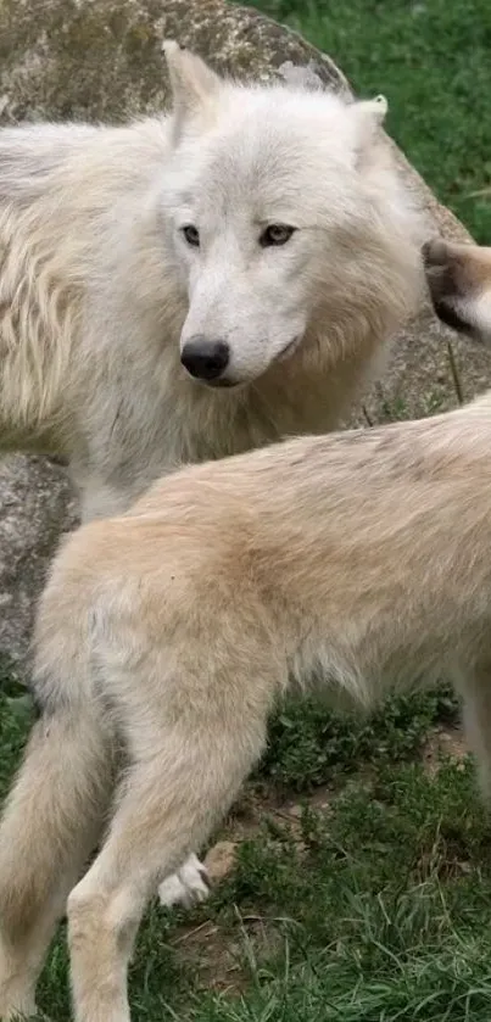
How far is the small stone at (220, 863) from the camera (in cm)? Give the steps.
Endpoints: (230, 840), (211, 886)
Physical span ≈ 16.3 cm
Span in the image = sqrt((230 - 211)^2 + (886 - 840)^2) = 50 px
Focal length ≈ 1660 px
Depth = focal length * physical span / span in the image = 1660 * 16.3 / 50 = 541.2 cm
